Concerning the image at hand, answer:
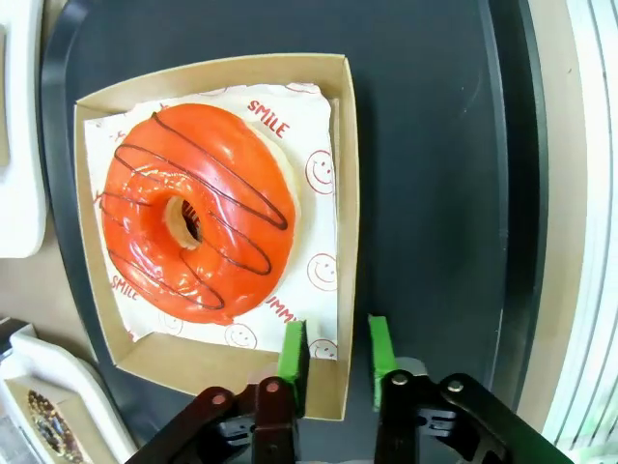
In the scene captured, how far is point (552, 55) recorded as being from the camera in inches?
4.16

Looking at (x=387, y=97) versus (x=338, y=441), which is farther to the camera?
(x=338, y=441)

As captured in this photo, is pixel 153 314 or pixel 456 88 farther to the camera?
pixel 153 314

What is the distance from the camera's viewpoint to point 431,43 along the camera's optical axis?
12.2 centimetres

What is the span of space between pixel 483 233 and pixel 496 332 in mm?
50

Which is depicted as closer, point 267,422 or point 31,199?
point 267,422

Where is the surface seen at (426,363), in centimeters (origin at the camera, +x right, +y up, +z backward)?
(5.8, -6.3, -15.9)

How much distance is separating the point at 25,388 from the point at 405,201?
37.8cm

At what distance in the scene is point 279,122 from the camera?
13.4 centimetres

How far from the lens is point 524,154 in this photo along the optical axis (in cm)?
12.1

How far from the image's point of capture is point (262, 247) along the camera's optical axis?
0.415 feet

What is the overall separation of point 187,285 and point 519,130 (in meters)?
0.15

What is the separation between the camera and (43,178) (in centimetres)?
17.9

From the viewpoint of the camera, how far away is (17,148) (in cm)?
19.3

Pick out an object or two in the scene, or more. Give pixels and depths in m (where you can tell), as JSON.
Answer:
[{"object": "cardboard holder", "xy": [344, 184]}, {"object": "tray", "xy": [434, 144], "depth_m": 0.134}]

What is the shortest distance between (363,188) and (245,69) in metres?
0.07

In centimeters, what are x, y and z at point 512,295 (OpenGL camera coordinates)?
(9.1, -2.6, -13.8)

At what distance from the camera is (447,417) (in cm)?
8.8
